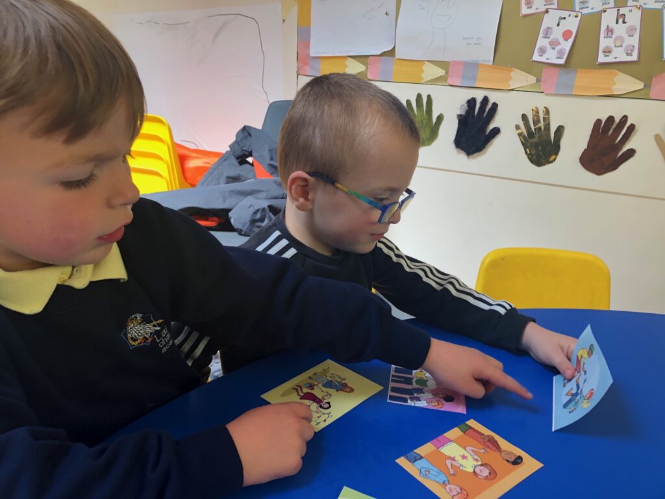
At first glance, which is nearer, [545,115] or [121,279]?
[121,279]

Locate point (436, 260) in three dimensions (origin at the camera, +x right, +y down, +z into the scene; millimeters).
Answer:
(489, 50, 2352)

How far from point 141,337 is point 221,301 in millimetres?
123

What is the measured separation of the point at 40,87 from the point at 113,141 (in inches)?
3.1

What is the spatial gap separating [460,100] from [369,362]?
1.56m

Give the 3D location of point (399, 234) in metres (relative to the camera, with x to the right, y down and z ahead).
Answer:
(0.32, -0.07, 2.41)

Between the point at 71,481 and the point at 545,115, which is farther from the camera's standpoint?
the point at 545,115

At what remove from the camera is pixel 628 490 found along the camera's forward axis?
58 cm

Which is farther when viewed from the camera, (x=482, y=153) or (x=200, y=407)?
(x=482, y=153)

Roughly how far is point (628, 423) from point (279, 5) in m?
2.23

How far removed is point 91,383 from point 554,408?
628mm

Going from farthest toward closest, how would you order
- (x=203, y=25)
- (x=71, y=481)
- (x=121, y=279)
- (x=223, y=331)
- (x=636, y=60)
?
(x=203, y=25) → (x=636, y=60) → (x=223, y=331) → (x=121, y=279) → (x=71, y=481)

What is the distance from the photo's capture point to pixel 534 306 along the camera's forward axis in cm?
139

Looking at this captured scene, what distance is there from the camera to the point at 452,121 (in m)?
2.10

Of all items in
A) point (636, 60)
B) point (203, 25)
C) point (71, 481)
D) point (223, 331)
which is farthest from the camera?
point (203, 25)

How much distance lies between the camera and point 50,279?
56 cm

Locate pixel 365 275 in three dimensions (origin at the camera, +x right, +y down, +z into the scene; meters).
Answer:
(0.07, 0.06, 1.09)

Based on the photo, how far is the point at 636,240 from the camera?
1930 millimetres

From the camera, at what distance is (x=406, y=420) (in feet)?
2.20

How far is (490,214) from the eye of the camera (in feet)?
7.07

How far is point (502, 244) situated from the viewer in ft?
7.15

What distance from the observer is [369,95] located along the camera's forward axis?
962 millimetres

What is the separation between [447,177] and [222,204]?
982mm
